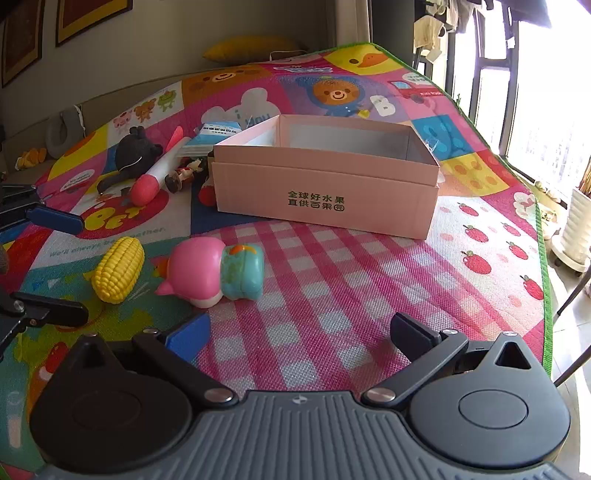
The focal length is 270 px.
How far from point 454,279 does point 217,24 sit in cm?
147.3

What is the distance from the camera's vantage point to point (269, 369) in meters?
0.129

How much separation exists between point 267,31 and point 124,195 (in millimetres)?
1193

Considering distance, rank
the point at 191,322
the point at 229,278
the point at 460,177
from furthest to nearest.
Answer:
the point at 460,177 > the point at 229,278 > the point at 191,322

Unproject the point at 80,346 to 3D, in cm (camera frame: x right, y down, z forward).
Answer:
(-7.5, 3.3, 6.8)

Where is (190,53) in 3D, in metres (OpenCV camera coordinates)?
(-0.545, -0.978, 1.037)

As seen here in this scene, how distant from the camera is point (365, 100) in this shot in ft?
1.448

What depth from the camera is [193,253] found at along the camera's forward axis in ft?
0.506

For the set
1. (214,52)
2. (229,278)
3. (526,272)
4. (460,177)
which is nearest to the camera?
(229,278)

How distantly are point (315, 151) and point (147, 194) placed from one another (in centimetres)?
19.8

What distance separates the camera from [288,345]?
141 mm

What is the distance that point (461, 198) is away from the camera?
317 mm

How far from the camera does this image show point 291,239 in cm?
22.5

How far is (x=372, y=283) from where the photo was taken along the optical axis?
0.182m

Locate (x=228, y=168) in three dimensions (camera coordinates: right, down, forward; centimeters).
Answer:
(-6.4, -7.2, 23.4)

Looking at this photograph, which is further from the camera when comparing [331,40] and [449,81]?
[449,81]

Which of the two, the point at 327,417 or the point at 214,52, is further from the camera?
the point at 214,52

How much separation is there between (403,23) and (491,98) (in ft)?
7.039

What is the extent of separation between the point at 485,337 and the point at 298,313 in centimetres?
12.1

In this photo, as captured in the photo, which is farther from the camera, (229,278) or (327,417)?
(229,278)

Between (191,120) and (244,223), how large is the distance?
34.6cm

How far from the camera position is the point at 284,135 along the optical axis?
1.285ft

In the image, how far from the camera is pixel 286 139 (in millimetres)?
394
